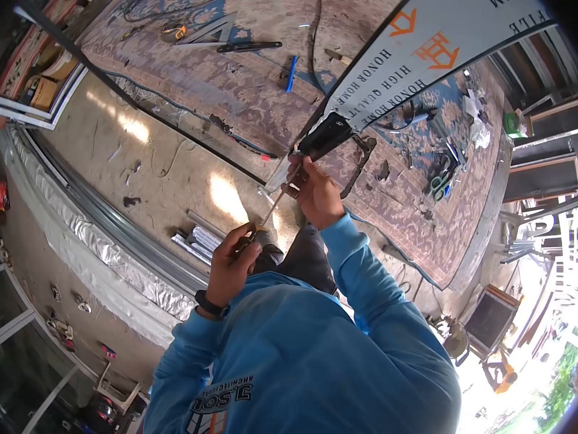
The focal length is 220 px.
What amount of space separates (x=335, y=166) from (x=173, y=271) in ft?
4.005

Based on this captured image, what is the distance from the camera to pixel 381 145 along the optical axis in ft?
1.993

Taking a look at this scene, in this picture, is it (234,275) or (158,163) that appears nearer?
(234,275)

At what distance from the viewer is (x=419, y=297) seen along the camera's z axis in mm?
1556

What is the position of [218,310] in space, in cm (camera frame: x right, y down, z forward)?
(-12.2, 16.2, 35.0)

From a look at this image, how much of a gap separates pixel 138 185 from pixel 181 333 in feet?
4.115

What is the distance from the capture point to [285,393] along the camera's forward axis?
0.188 meters

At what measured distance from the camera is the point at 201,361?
1.058 ft

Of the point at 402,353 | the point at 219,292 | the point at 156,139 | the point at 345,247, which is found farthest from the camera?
the point at 156,139

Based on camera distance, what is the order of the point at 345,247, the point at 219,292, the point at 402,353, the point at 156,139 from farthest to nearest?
the point at 156,139 → the point at 345,247 → the point at 219,292 → the point at 402,353

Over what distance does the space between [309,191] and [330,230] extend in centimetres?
9.3

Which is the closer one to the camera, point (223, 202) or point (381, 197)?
point (381, 197)

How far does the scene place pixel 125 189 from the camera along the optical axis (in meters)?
1.180

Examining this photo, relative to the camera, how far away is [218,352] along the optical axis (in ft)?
1.199

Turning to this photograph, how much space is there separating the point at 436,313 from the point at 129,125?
2950mm

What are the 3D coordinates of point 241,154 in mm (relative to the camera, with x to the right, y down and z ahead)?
(-282, -375, 1268)

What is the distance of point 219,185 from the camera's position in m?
1.282

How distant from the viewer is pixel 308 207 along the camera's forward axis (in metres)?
0.430

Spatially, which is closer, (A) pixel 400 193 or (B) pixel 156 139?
(A) pixel 400 193

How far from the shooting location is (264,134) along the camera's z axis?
561 mm

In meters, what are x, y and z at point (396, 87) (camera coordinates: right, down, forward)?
(0.089, -0.106, 0.143)

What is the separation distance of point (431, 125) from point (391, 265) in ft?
3.780

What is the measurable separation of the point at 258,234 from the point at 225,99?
402 millimetres
